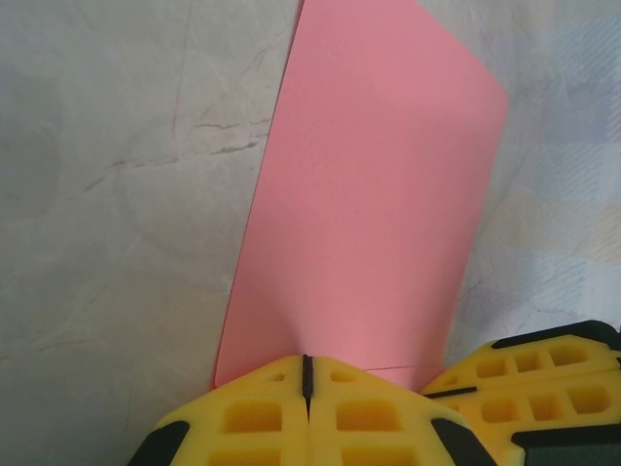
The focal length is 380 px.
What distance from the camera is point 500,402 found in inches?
4.67

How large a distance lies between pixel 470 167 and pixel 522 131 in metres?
0.048

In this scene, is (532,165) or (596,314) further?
(596,314)

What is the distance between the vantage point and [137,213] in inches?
2.49

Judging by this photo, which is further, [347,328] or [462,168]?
[462,168]

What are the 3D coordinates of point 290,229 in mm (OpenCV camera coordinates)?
(-5, -1, 86)

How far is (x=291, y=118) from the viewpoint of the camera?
81mm

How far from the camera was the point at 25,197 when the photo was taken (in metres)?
0.053

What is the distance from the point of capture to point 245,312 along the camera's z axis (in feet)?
0.267

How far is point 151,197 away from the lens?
0.211ft

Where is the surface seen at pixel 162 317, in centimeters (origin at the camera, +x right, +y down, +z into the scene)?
(-2.7, 1.5, 6.9)

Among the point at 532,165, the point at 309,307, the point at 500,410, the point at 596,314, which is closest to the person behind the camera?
the point at 309,307

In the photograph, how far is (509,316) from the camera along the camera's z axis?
0.190m

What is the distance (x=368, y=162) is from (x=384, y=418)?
61 mm

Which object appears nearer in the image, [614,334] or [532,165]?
[614,334]

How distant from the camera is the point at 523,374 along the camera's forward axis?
0.405ft

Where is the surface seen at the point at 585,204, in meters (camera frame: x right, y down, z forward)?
(0.183, -0.019, 0.255)

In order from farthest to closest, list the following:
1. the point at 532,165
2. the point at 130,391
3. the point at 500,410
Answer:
the point at 532,165 → the point at 500,410 → the point at 130,391

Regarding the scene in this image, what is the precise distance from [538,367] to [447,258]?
46mm

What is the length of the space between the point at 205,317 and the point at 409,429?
42 millimetres

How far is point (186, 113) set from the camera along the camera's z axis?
6.6 cm

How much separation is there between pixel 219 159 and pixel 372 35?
0.172 feet

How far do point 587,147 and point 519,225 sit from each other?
0.338 ft
